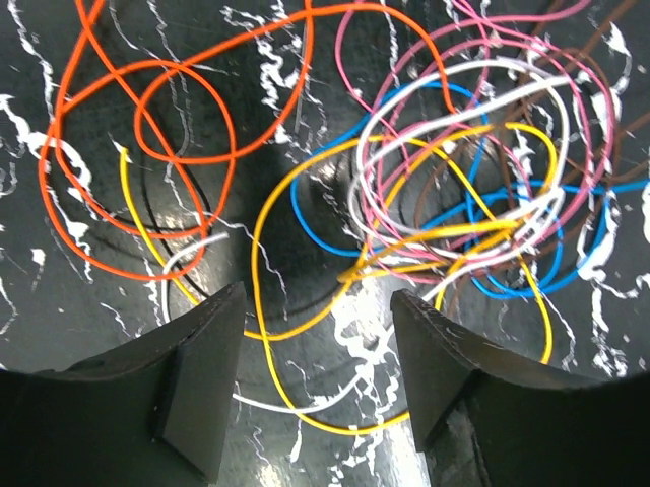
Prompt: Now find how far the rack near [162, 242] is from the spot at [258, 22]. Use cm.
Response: Rack not found

